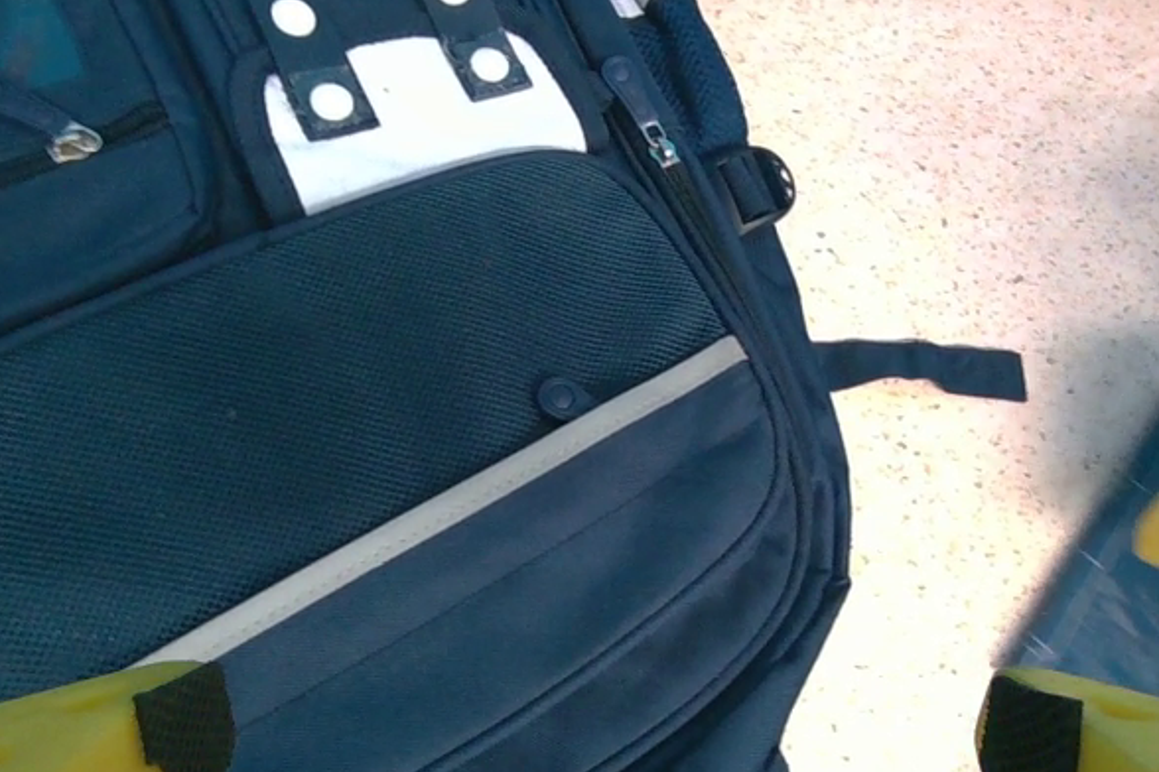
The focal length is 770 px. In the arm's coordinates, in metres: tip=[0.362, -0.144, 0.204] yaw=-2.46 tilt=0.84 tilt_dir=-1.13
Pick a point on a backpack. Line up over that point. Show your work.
Backpack: pixel (397, 381)
Going straight down, the gripper lands at: (486, 697)
Gap right in the picture ≈ -0.031 m
Gap up in the picture ≈ 0.087 m
Picture right, in the arm's axes = (cos(yaw), sin(yaw)) = (cos(-2.46), sin(-2.46)) = (-0.777, -0.630)
Picture up, in the arm's axes = (-sin(yaw), cos(yaw)) = (0.630, -0.777)
Move = gap right · picture right + gap up · picture up = -0.031 · (-0.777, -0.630) + 0.087 · (0.630, -0.777) = (0.079, -0.048) m
New position = tip + move = (0.362, -0.144) + (0.079, -0.048) = (0.441, -0.192) m
Distance to move = √(0.079² + (-0.048)²) = 0.092 m
Lined up already (within 0.02 m)? 0.092 ≥ 0.02, so no
